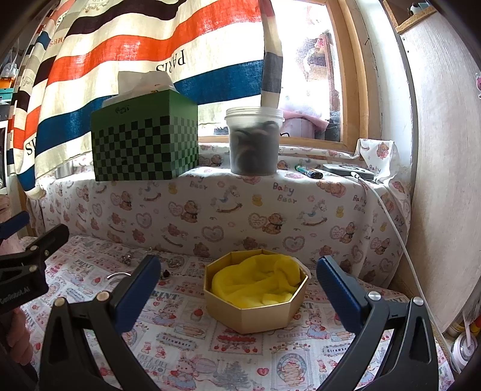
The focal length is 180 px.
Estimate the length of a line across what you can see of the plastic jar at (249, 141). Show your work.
Physical size ≈ 7.7 cm
Edges: (229, 141), (278, 141)
Size in pixels = 278 − 229 = 49 px
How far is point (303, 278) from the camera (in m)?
0.20
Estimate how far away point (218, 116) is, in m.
0.32
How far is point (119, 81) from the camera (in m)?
0.24
